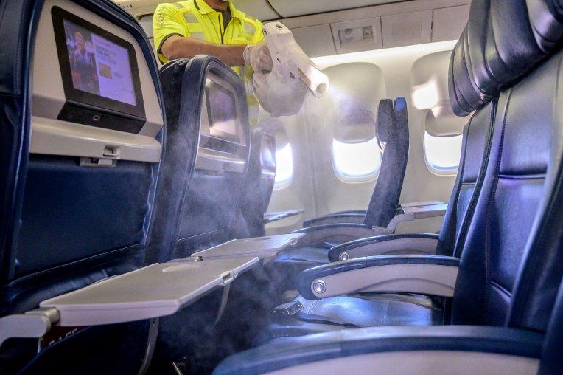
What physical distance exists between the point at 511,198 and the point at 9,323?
116 centimetres

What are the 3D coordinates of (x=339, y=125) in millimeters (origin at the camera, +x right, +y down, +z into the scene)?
(808, -862, 5874)

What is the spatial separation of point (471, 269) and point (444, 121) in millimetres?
4724

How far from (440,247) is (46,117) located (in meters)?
1.64

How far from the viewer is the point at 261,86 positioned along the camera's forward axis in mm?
2298

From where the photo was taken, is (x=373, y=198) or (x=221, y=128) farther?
(x=373, y=198)

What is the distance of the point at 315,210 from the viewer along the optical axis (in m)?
6.02

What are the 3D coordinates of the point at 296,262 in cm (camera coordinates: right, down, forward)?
(10, 49, 279)

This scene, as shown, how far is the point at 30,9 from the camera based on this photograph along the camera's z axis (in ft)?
2.78

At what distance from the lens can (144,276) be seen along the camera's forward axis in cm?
112

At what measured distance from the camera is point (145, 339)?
140 cm

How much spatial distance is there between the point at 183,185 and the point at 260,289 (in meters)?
1.20

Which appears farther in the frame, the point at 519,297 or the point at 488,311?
the point at 488,311

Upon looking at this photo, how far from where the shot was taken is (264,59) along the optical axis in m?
2.23

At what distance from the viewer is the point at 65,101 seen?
94cm

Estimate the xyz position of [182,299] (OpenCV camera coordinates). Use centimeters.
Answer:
(-19, 21, 80)

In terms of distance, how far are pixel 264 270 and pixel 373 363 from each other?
209 centimetres

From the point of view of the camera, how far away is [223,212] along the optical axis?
2.08m

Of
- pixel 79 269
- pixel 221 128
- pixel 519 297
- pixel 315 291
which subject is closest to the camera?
pixel 519 297

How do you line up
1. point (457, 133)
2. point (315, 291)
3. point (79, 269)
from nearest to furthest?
point (79, 269), point (315, 291), point (457, 133)

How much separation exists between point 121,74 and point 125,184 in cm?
31

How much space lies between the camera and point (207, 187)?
180 cm

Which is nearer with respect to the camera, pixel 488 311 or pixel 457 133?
pixel 488 311
